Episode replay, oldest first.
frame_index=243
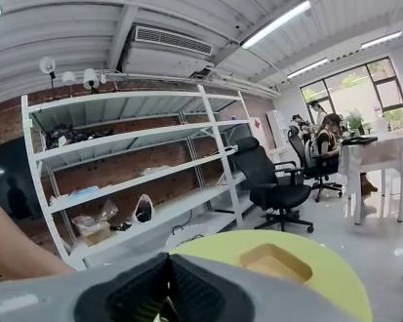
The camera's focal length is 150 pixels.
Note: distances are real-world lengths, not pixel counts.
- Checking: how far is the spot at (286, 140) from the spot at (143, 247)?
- 5.5 meters
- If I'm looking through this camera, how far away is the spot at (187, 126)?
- 1.7 meters
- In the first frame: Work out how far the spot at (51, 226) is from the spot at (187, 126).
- 1.6 meters
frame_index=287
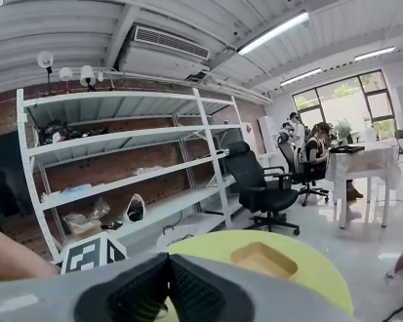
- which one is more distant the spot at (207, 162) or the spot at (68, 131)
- the spot at (207, 162)
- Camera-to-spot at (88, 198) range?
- 1.4 meters
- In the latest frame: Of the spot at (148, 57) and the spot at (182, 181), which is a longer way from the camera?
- the spot at (182, 181)
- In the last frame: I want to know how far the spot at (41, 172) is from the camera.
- 1.0 meters
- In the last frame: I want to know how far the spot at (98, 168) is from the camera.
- 1.5 meters
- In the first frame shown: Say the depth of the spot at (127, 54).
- 1.6 meters
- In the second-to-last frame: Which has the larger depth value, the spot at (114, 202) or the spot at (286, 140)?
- the spot at (286, 140)
